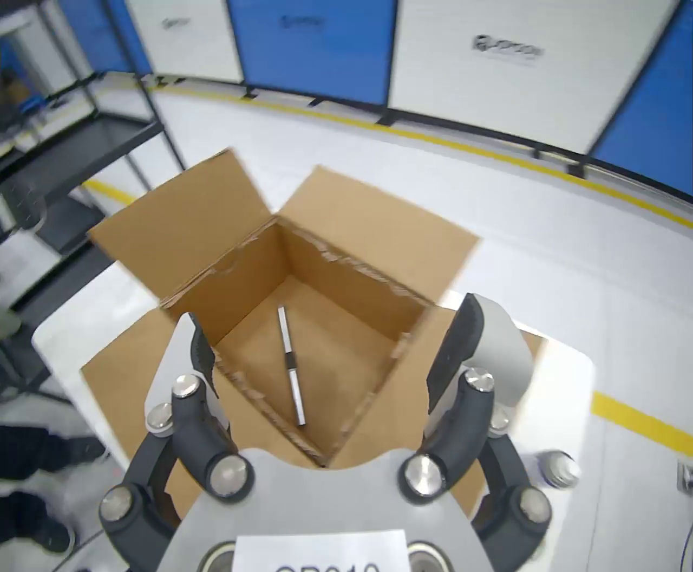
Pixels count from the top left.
The pale stick at x=290, y=373 to the box at x=347, y=215, how far?
Answer: 274 mm
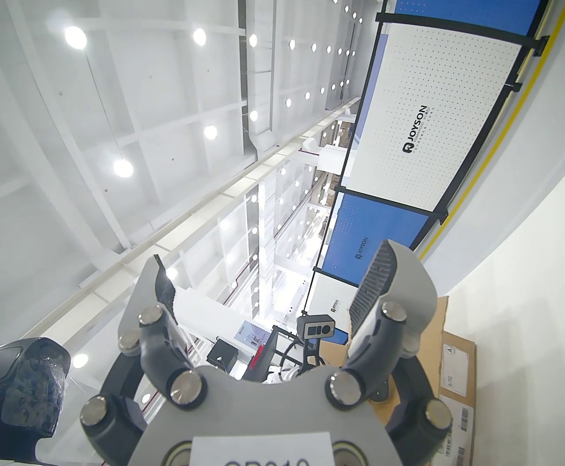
The spot at pixel x=462, y=243 to the spot at pixel x=470, y=132, how far?
Answer: 967 mm
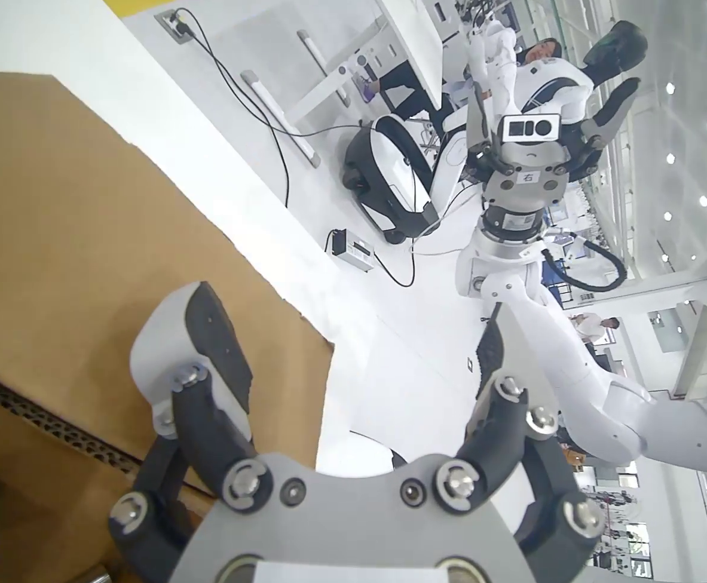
The spot at pixel x=416, y=282 to the floor at x=232, y=123, how far?
Answer: 1556 mm
